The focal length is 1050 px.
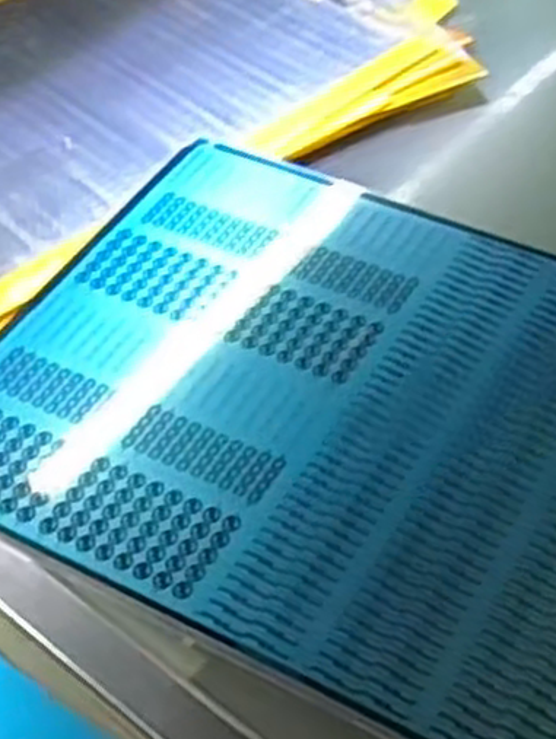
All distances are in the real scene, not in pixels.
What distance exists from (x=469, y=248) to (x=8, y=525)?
35.3cm

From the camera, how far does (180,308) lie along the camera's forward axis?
71.7 centimetres

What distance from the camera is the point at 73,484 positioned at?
0.627 meters

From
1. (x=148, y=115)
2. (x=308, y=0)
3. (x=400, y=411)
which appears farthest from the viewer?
(x=308, y=0)

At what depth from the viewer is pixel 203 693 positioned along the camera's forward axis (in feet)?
1.745

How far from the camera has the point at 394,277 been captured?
0.712 metres

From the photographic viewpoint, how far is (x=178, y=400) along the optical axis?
0.660 meters

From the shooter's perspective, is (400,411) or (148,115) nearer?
(400,411)

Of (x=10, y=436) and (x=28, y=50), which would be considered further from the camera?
(x=28, y=50)

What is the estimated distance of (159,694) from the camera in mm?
535

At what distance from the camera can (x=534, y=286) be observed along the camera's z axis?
69.7cm

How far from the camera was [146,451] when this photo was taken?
2.093 feet

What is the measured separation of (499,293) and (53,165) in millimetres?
362

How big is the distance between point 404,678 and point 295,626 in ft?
0.212

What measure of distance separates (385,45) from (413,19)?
49 mm

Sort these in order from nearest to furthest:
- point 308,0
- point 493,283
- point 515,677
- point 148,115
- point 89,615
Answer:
point 515,677 < point 89,615 < point 493,283 < point 148,115 < point 308,0

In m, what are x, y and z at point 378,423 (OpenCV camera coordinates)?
(0.061, 0.033, 0.632)

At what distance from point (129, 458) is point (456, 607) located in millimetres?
216

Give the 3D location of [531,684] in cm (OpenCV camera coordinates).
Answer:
(12.7, 15.8, 51.3)

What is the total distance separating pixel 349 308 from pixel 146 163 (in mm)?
222

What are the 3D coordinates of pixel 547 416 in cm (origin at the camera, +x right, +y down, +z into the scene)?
(16.3, 2.8, 62.3)

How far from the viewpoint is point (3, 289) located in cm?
74.9

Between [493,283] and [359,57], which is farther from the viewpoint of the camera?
[359,57]
